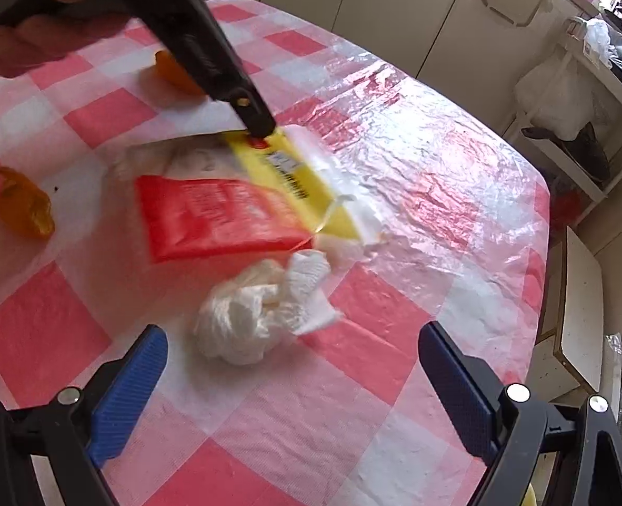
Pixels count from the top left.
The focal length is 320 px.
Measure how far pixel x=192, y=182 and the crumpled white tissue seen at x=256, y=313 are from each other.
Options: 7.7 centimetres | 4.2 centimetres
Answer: 7.7 centimetres
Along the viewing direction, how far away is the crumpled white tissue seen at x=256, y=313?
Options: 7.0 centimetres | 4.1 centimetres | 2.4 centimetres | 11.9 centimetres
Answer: 11.9 centimetres
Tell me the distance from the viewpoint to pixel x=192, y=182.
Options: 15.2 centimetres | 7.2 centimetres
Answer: 15.2 centimetres
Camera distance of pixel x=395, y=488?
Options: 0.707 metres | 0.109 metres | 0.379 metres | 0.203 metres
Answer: 0.109 metres
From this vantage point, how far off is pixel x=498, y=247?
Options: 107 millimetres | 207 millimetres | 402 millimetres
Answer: 207 millimetres
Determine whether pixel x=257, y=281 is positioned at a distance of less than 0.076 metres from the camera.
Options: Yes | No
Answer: No
